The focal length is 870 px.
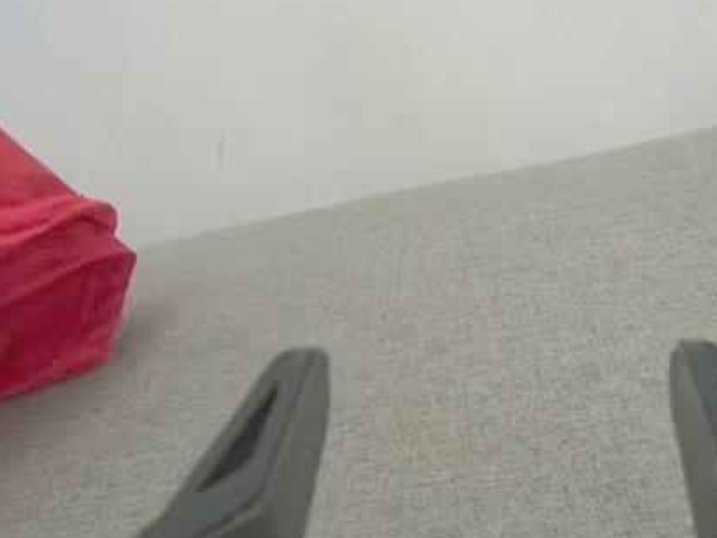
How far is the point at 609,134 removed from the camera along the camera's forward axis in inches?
24.31

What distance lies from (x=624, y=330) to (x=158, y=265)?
24.6 centimetres

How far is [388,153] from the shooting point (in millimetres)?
641

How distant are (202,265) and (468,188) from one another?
0.14 meters

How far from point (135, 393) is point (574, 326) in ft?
0.54

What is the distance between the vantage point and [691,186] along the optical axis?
385 millimetres

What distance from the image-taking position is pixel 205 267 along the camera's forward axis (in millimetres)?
433

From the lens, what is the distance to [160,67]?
63.3cm

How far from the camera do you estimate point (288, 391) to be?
0.341 feet

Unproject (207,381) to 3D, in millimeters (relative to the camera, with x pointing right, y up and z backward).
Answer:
(-53, -41, -328)

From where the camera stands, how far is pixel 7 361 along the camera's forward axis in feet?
1.15

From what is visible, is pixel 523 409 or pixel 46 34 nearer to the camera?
pixel 523 409

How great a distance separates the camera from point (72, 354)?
0.36 metres

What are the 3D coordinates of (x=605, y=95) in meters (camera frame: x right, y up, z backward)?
(0.178, 0.126, -0.608)

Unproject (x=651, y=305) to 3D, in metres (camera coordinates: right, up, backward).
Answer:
(0.106, -0.013, -0.298)

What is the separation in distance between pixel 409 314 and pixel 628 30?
35.5 centimetres

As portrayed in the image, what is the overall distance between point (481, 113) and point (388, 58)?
2.91 inches

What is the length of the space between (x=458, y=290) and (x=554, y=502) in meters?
0.13

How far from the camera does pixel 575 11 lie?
58.8 centimetres
